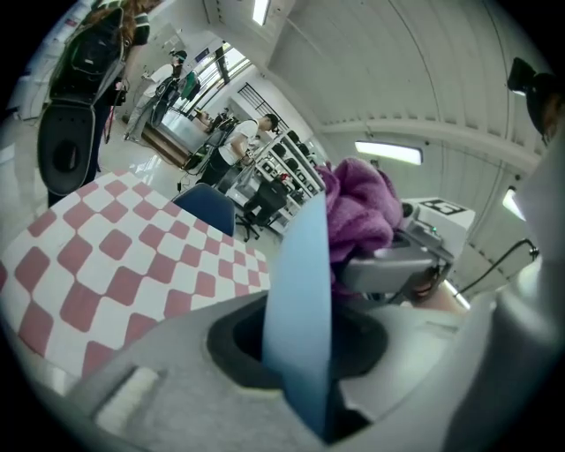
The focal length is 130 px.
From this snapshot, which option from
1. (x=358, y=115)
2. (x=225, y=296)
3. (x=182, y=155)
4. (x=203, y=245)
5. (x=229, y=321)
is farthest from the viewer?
(x=182, y=155)

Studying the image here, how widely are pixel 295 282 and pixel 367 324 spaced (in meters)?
0.049

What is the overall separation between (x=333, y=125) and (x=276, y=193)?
2102 millimetres

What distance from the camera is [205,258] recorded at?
421mm

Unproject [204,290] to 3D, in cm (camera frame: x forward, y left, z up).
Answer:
(33.6, 25.3, -19.7)

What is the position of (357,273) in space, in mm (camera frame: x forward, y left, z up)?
(73, -42, -30)

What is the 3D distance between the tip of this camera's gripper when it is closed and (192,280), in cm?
38.1

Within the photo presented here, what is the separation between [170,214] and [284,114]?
19.648ft

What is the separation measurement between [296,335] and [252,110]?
6.333 metres

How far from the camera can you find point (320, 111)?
2441mm

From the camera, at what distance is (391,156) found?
60.32 inches

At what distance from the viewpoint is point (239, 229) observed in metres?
2.226

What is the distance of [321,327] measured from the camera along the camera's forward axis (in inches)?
2.51

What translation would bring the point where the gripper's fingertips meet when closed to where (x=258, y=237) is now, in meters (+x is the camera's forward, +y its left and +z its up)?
(2.392, 0.598, -0.191)

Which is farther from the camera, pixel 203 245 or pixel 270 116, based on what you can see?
pixel 270 116

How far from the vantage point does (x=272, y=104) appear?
4219 millimetres

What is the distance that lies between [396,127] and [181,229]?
2.428 meters

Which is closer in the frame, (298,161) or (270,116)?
(270,116)

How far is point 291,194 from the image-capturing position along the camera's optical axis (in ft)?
10.367

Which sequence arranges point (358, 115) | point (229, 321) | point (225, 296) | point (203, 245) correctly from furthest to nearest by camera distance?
point (358, 115), point (203, 245), point (225, 296), point (229, 321)

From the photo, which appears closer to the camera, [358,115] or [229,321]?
[229,321]

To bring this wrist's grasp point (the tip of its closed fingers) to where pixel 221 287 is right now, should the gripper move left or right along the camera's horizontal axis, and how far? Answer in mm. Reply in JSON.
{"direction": "left", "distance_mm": 233}

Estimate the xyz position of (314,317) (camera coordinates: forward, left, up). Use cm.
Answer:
(6.7, -1.5, -5.4)

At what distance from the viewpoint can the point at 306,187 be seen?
317.7 cm

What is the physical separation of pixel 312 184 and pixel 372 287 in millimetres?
3385

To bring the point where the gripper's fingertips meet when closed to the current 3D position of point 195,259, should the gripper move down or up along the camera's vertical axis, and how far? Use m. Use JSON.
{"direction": "down", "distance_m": 0.063}

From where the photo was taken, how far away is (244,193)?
2.967 meters
